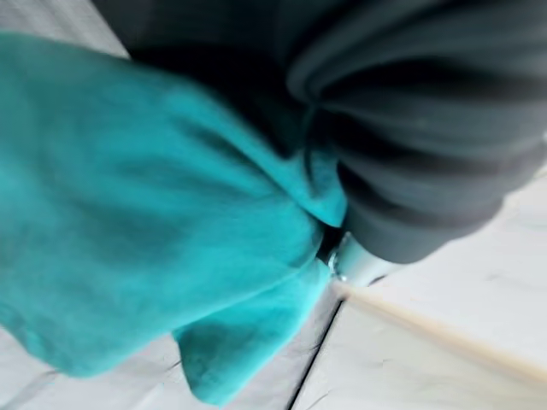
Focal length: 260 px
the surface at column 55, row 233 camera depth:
10 cm
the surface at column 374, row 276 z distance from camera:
10 cm
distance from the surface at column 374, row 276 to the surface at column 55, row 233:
13 cm
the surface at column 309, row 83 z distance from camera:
6 cm
